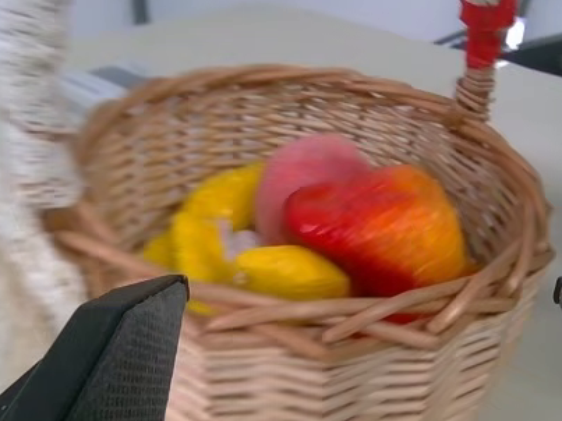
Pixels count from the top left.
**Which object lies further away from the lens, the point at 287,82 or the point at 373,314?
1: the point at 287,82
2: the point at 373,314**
1

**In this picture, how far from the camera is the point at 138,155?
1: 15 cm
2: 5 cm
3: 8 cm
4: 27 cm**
4

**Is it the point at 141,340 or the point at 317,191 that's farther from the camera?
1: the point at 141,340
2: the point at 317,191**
2

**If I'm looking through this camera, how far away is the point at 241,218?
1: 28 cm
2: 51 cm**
1

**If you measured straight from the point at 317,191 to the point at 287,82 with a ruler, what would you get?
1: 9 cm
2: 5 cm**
1

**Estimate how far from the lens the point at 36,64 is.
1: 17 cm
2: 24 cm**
1

